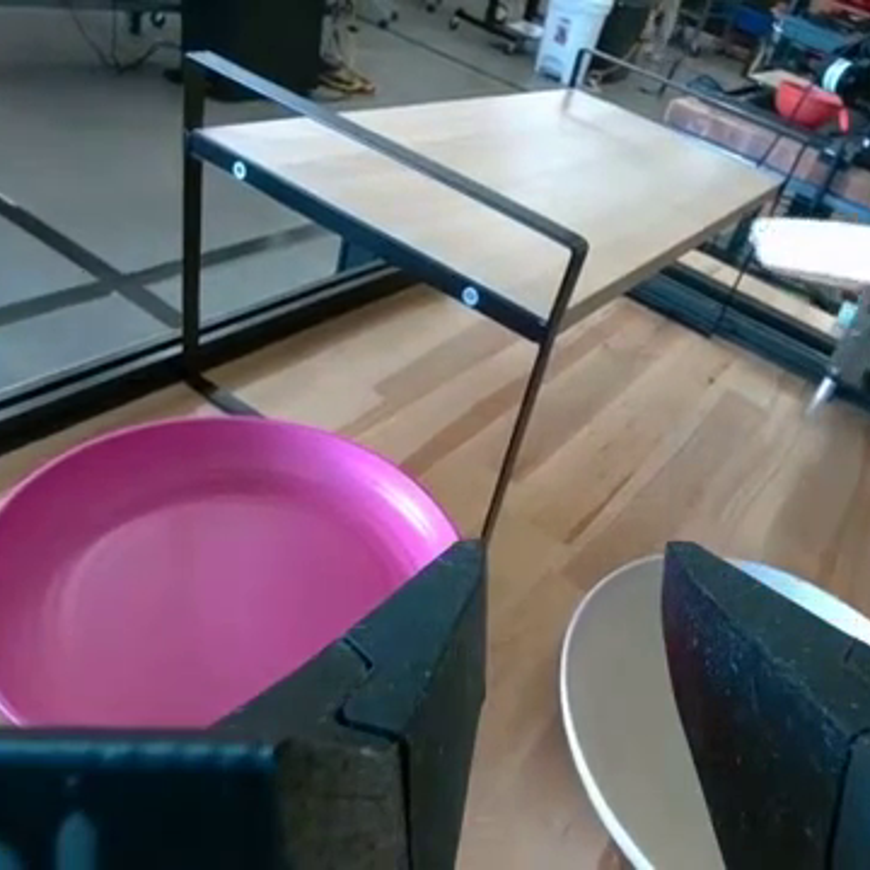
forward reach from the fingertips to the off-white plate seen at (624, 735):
17.7 centimeters
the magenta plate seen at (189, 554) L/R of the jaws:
left
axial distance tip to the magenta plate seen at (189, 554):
21.3 centimeters
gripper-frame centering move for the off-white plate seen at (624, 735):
right by 3.6 centimeters / down by 17.8 centimeters
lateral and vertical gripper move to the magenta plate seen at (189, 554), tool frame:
left by 15.6 centimeters / down by 11.0 centimeters
